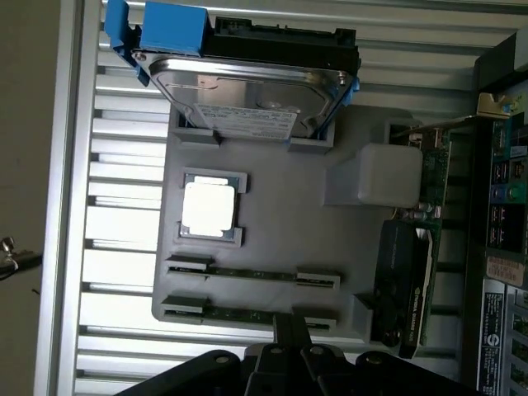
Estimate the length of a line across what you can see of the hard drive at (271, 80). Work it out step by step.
Physical size ≈ 11.0 cm
Edge pixels: (124, 59), (352, 92)
Size in pixels = √((352 − 124)² + (92 − 59)²) = 230 px
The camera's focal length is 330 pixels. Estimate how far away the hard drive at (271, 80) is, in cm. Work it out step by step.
Distance = focal length × physical size ÷ size in pixels = 330 × 11.0 ÷ 230 = 15.8 cm
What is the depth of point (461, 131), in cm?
29.5
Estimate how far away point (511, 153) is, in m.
0.255
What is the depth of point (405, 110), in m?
0.297
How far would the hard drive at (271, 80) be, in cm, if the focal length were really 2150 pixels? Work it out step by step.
Distance = focal length × physical size ÷ size in pixels = 2150 × 11.0 ÷ 230 = 102.8 cm
